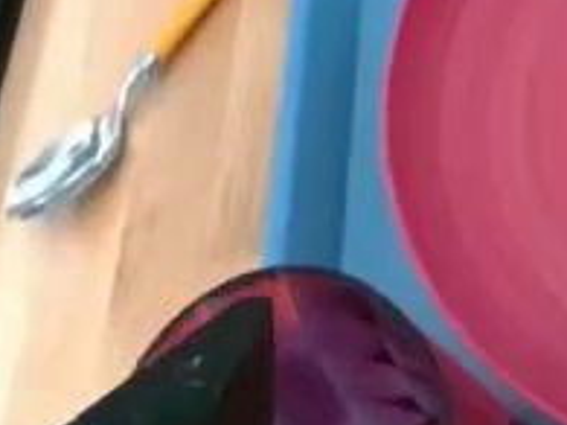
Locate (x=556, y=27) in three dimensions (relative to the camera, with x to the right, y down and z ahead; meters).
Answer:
(0.092, -0.062, 0.309)

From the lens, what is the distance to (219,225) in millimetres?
386

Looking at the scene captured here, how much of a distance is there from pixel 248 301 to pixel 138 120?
347 mm

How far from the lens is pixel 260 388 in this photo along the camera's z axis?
9.2cm

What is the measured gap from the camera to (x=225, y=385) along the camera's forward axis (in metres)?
0.079

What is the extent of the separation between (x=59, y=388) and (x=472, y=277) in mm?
203

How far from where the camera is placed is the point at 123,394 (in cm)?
8.0

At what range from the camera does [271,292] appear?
0.698 ft

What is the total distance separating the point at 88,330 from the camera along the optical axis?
16.08 inches

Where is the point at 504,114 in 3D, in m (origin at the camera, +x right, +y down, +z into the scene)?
(0.074, -0.032, 0.308)

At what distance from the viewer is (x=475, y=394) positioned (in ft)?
0.679

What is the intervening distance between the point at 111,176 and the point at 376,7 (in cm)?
14.6

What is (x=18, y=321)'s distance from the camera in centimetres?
43.6

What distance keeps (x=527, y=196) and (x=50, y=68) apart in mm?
289

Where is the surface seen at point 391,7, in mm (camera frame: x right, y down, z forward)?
(43, -81, 369)

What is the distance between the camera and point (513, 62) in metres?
0.312

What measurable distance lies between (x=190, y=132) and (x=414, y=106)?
13.3 centimetres

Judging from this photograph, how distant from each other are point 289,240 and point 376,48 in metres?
0.088
